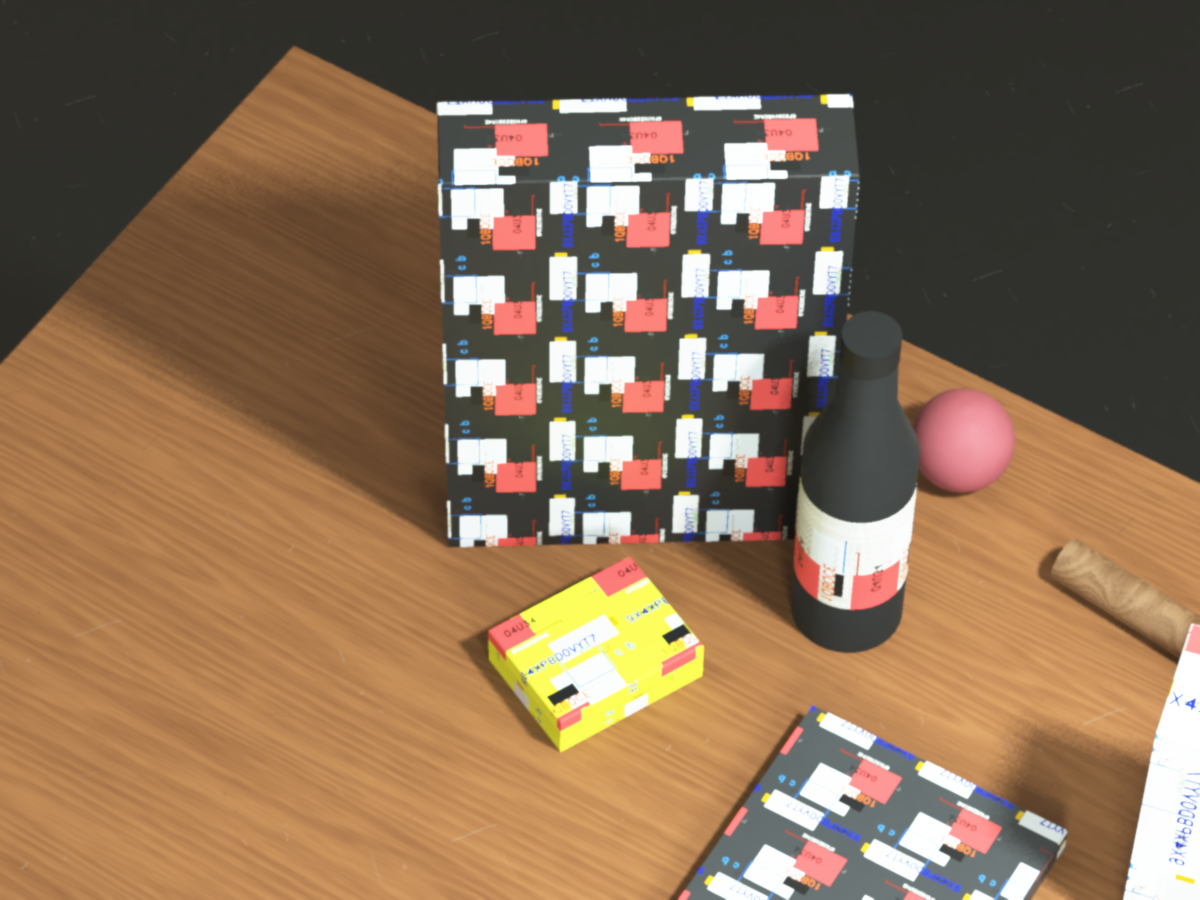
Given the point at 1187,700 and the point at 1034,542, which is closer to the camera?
the point at 1187,700

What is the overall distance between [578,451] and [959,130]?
1218 mm

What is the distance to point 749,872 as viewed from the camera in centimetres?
223.7

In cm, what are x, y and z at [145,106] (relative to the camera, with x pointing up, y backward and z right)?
(27.1, -347.6, -35.9)

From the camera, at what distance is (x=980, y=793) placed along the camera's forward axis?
226.7 centimetres

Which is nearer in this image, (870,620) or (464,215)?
(464,215)

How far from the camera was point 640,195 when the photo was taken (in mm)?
2154

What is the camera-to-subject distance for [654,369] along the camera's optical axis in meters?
2.262

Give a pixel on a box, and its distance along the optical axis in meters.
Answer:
(595, 653), 2.302 meters

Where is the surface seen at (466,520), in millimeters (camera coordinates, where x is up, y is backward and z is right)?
(-38, -2359, -72)

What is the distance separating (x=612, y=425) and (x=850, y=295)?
1.088 metres

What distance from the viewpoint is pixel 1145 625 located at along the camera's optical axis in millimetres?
2330

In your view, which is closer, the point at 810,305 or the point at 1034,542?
the point at 810,305

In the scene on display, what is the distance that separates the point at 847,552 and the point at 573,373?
16.9 cm

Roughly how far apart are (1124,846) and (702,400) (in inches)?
12.46

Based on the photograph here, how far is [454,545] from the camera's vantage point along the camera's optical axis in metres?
2.377

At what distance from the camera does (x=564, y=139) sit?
2.160 m

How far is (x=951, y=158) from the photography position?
345.2cm
